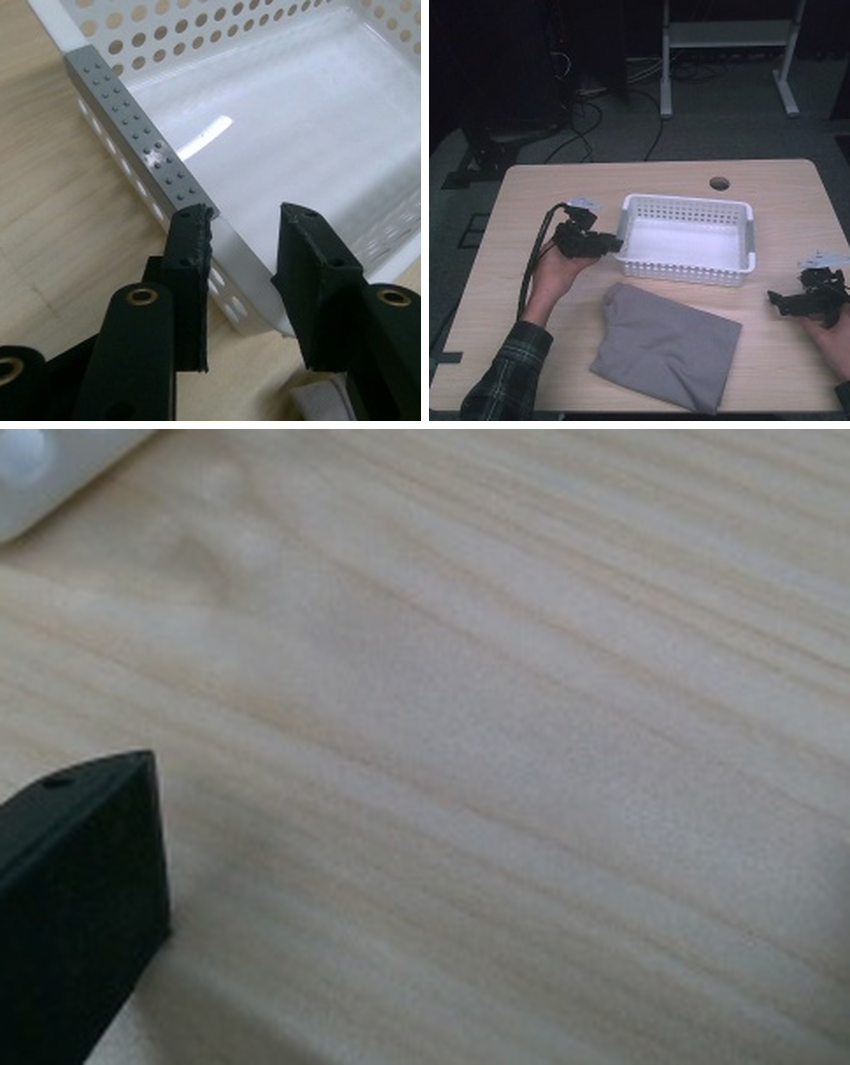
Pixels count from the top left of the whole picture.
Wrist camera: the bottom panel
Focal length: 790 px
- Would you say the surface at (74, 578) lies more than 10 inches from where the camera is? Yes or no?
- no
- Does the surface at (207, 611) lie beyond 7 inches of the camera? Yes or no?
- no
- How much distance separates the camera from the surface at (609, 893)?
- approximately 3.9 inches
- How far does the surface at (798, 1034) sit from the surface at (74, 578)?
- approximately 4.7 inches
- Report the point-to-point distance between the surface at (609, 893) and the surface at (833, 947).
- approximately 1.1 inches
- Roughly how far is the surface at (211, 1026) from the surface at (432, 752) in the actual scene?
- approximately 1.7 inches
